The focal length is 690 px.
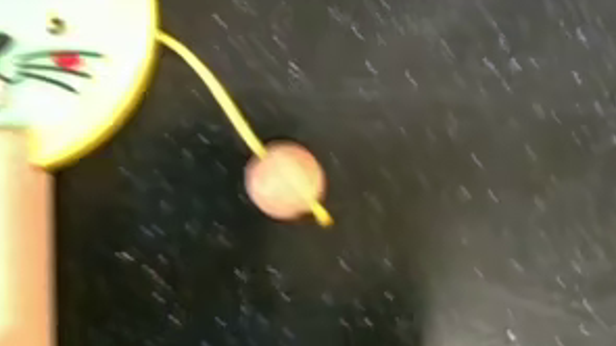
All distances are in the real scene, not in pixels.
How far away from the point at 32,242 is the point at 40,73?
0.027 meters

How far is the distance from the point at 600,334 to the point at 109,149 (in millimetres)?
89

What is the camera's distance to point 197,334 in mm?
114

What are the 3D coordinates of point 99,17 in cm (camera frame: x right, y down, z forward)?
(-3.3, -2.4, 10.5)

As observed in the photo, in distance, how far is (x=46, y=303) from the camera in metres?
0.102

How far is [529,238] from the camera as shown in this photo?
0.123 meters

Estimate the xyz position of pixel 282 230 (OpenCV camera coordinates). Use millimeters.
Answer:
(-5, 10, 116)

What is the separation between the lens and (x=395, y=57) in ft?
0.393

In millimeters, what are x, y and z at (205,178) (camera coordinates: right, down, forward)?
(-17, 1, 115)

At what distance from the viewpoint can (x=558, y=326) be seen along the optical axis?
0.124 metres

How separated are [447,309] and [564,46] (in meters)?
0.047

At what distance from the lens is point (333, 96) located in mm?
118

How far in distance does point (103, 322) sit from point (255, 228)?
0.100 feet

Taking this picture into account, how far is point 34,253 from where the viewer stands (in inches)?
3.95

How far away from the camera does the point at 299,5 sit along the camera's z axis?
0.117m

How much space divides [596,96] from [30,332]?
0.327ft

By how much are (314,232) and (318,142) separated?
0.015m

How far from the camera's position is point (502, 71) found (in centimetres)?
12.3
